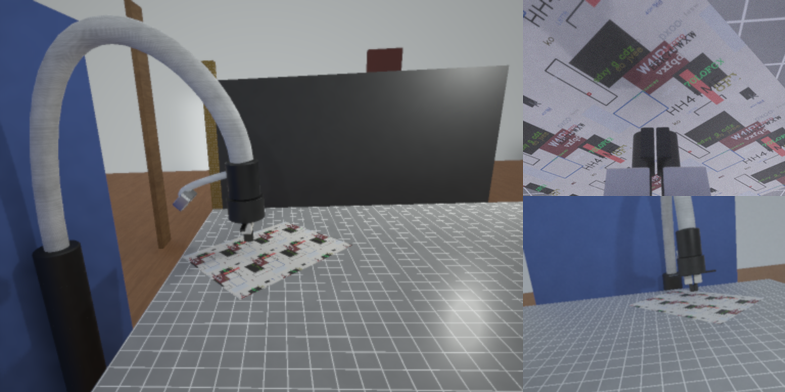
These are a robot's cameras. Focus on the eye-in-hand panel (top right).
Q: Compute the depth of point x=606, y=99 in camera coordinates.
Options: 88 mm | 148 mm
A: 148 mm
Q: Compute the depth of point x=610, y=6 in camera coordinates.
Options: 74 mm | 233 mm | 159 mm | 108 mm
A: 108 mm
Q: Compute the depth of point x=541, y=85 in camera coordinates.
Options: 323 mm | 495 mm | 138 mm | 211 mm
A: 138 mm
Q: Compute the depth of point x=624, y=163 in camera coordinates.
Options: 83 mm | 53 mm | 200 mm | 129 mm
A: 200 mm
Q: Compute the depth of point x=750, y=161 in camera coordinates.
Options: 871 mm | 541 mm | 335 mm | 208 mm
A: 208 mm
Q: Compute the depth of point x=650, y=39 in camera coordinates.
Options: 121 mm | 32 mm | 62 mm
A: 121 mm
